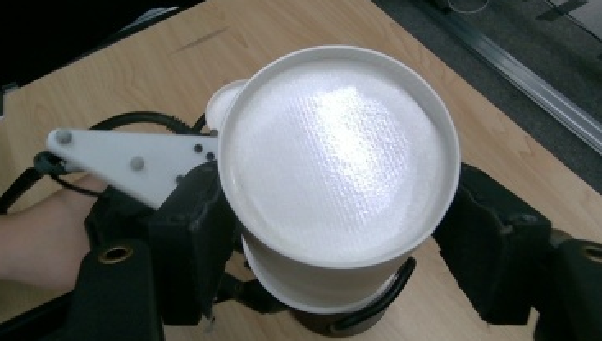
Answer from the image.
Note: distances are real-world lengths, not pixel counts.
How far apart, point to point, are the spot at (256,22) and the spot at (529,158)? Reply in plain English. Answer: ~398 millimeters
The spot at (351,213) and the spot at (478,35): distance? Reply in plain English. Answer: Approximately 1546 millimeters.
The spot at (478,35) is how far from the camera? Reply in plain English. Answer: Depth: 1363 millimeters.
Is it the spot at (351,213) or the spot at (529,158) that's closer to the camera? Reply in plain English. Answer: That's the spot at (351,213).
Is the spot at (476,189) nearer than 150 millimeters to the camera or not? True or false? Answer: true
